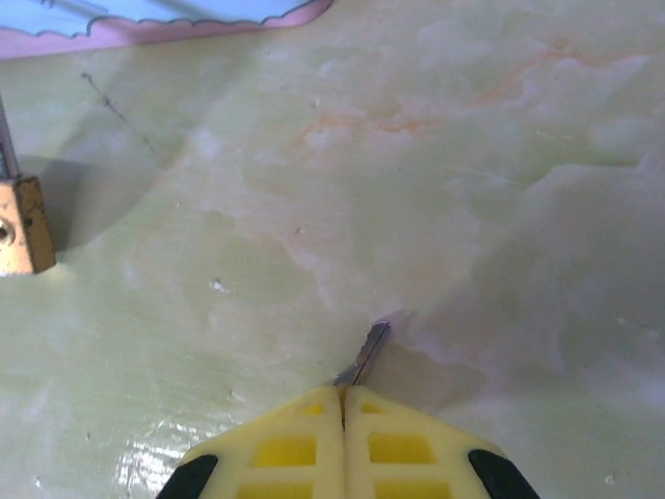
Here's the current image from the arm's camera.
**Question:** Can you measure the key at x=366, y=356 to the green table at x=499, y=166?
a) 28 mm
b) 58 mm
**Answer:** b) 58 mm

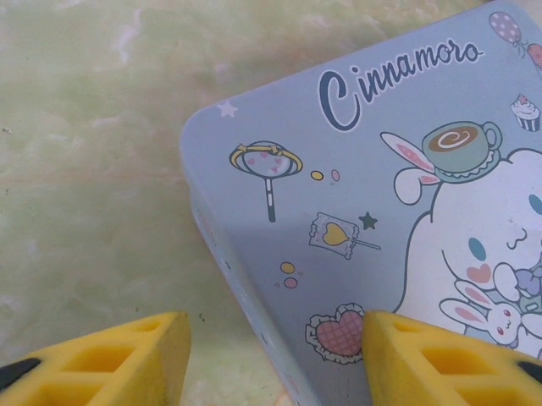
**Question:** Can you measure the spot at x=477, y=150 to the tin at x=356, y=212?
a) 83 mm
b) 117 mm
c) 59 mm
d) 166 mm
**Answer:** c) 59 mm

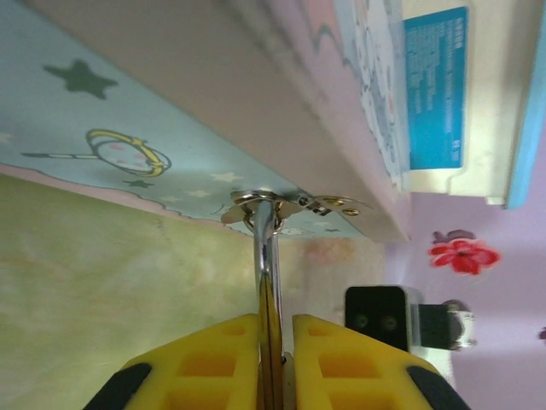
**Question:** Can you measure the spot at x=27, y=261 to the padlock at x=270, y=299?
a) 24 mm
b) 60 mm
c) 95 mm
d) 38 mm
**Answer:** b) 60 mm

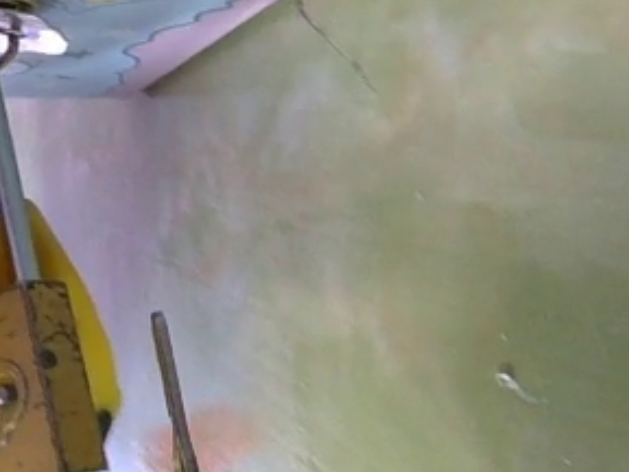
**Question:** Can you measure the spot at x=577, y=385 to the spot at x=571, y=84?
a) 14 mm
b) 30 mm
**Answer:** b) 30 mm

